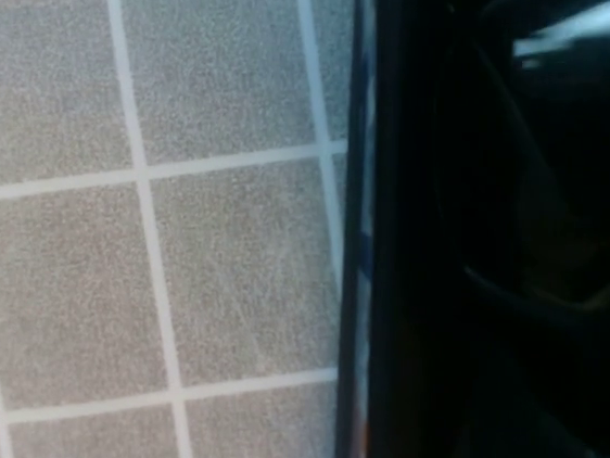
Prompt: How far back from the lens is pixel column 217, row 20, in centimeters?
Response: 13.6 centimeters

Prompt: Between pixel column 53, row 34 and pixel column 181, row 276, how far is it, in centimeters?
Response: 5.6 centimeters

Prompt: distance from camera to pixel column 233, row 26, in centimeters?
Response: 13.6 centimeters

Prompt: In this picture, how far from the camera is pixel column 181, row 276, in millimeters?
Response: 139 millimeters

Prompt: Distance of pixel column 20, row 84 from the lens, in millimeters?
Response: 139 millimeters

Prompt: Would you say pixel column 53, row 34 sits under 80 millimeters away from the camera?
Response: No

